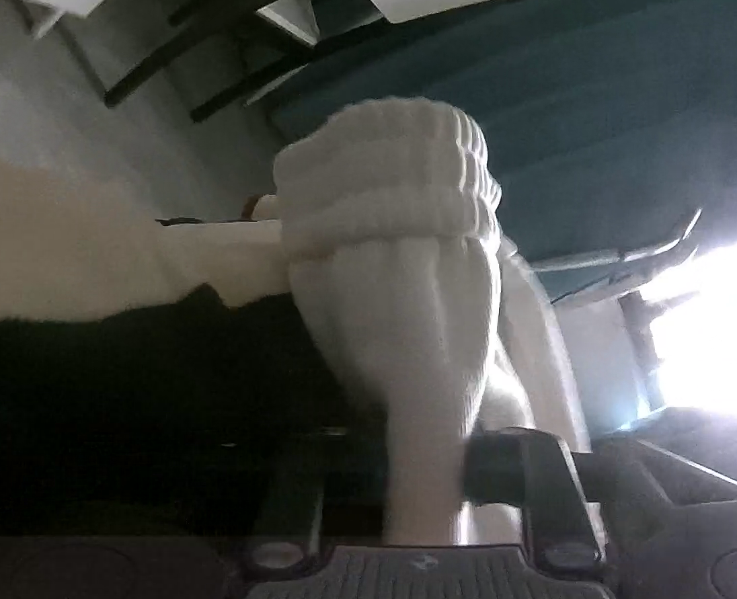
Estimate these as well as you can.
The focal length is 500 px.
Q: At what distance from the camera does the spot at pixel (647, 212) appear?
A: Approximately 53 inches.
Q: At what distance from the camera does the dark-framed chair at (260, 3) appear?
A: Approximately 33 inches.
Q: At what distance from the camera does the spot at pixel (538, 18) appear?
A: Approximately 54 inches.
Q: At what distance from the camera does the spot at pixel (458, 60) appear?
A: Approximately 58 inches.
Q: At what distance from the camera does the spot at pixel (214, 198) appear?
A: Approximately 51 inches.
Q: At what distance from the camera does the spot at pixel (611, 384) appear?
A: Approximately 58 inches.
